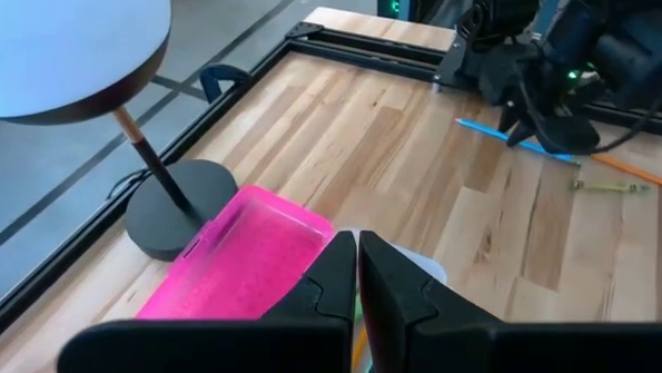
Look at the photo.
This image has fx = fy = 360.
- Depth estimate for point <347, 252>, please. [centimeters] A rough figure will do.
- 9cm
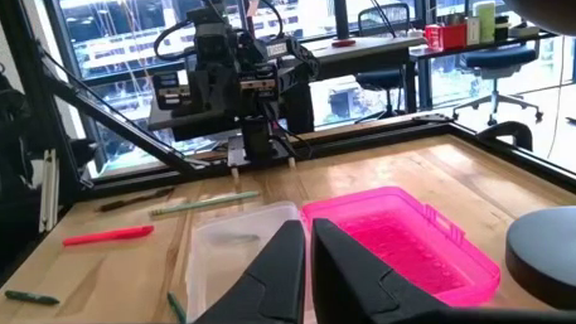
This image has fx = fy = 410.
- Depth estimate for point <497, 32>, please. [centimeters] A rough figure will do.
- 239cm
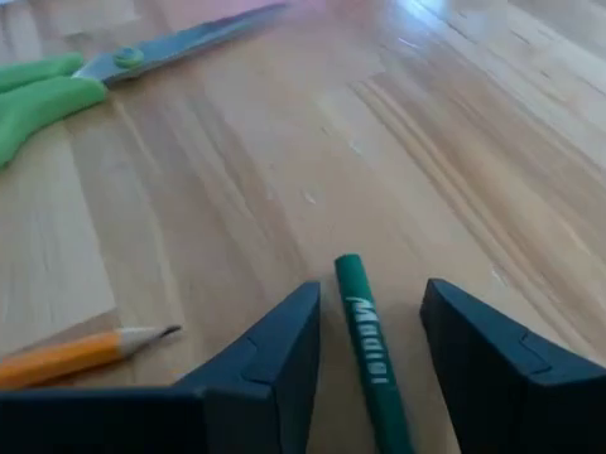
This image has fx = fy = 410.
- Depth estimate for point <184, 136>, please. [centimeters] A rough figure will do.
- 14cm
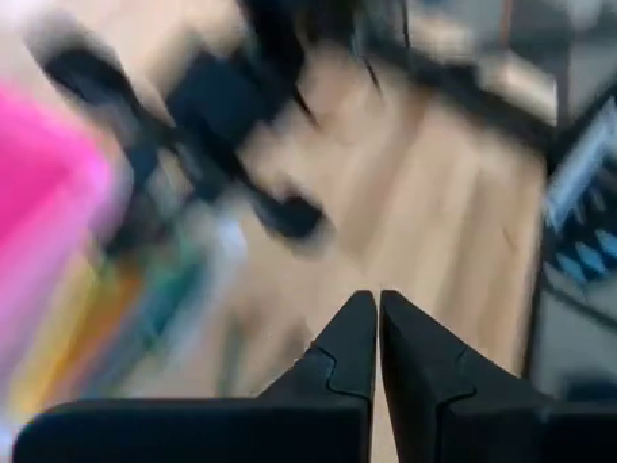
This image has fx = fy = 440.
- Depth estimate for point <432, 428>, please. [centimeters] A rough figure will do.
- 6cm
